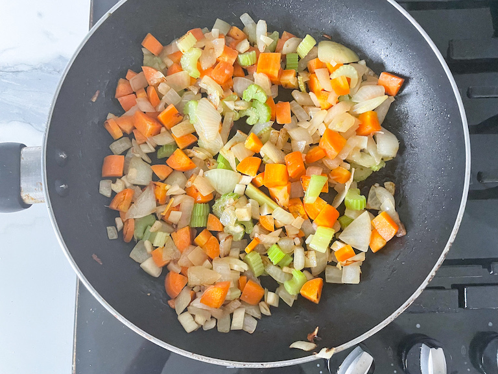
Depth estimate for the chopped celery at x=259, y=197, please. 38.4 cm.
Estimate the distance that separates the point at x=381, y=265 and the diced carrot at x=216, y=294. 13.4 cm.
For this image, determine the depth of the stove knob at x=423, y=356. 33.6 cm.
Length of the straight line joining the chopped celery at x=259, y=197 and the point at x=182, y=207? 6.3 cm.
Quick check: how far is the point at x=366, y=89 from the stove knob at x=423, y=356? 20.4 cm.
